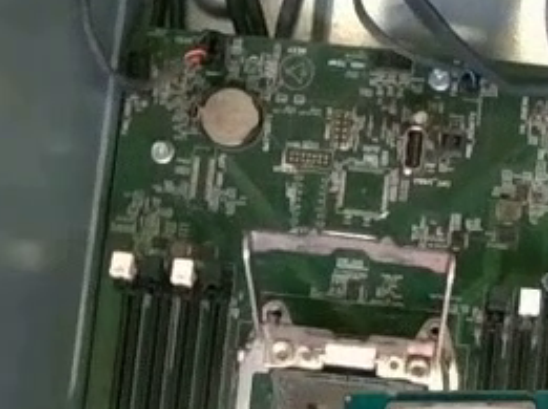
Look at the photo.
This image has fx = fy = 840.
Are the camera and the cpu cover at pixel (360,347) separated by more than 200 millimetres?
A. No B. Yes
B
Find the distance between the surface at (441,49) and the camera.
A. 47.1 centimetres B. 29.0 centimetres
B
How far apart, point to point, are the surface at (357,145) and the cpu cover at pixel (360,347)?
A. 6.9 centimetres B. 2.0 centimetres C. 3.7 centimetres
A
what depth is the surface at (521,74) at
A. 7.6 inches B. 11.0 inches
B
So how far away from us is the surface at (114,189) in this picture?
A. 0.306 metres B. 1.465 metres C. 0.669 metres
A
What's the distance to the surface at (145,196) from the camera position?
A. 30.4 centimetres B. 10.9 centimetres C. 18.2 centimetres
A
